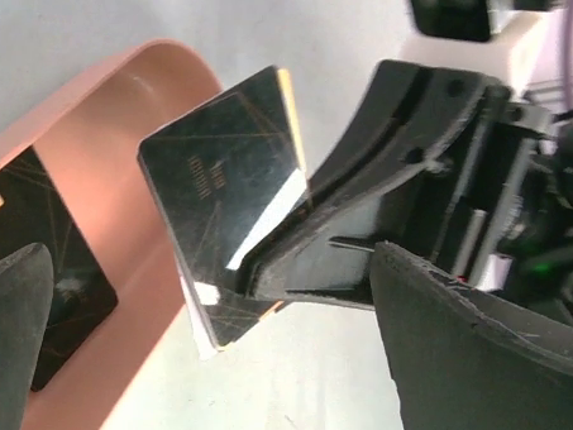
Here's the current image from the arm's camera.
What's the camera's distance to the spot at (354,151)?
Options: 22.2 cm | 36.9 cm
22.2 cm

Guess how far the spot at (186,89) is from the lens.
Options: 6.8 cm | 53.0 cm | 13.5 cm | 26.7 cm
26.7 cm

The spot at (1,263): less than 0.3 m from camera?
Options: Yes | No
Yes

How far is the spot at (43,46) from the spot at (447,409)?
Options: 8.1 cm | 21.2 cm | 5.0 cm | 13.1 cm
21.2 cm

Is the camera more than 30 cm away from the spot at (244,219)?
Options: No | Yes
No

